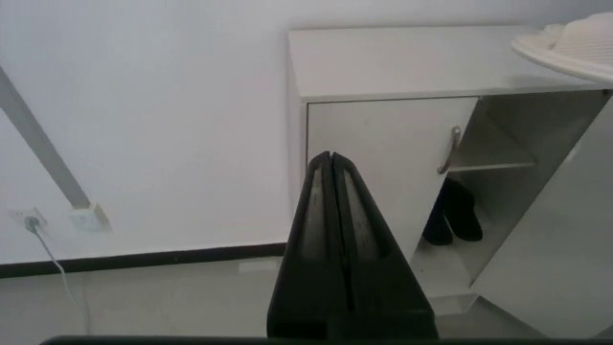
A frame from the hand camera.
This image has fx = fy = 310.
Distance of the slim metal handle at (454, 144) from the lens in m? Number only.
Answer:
0.500
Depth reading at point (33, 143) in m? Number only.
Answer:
0.702
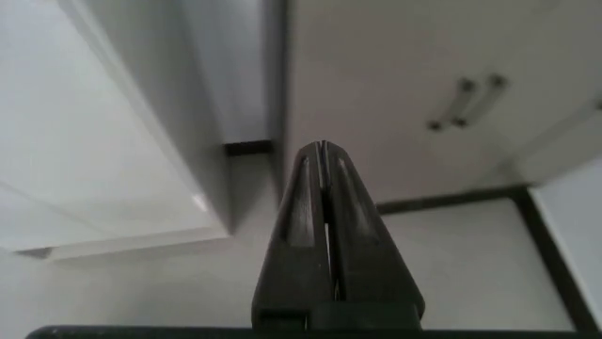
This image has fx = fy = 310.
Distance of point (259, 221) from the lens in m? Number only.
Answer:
1.051
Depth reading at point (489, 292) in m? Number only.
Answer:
1.070
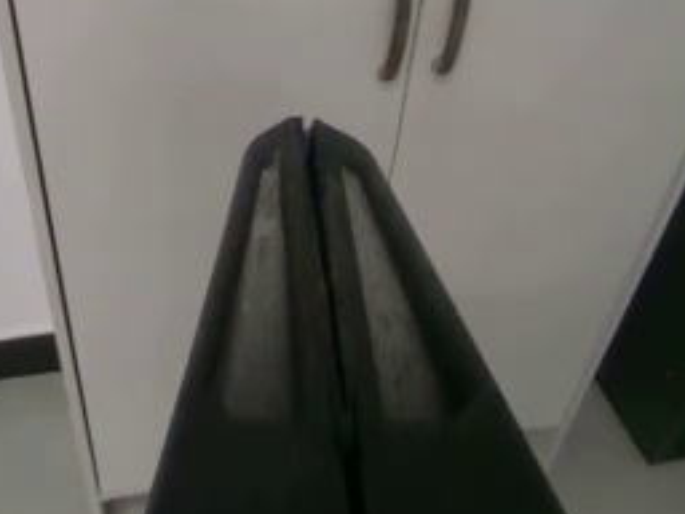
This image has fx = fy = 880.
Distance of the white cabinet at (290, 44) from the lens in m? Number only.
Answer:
0.559
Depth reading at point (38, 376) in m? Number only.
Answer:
1.096
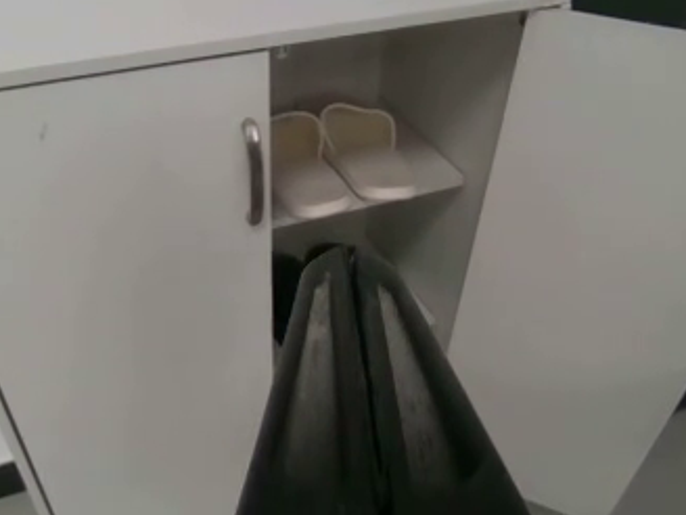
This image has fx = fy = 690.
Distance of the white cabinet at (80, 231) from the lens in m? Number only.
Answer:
0.516
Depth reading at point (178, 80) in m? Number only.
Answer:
0.490
